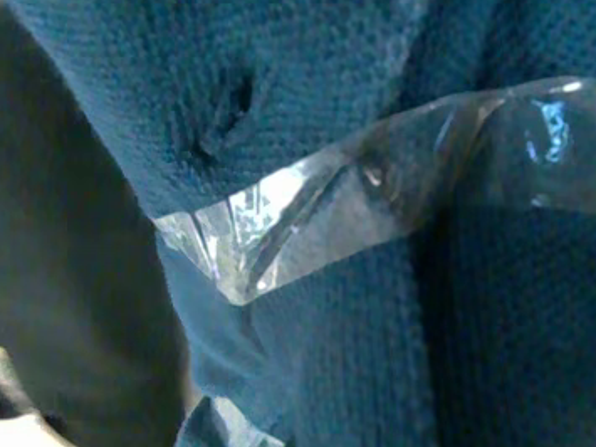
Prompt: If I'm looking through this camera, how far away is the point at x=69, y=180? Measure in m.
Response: Approx. 0.198 meters

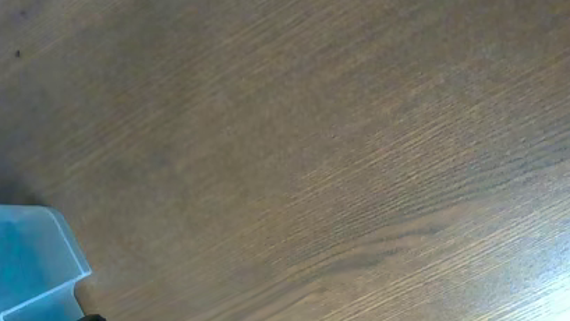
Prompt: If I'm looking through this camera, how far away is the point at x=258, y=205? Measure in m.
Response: Approx. 0.344 meters

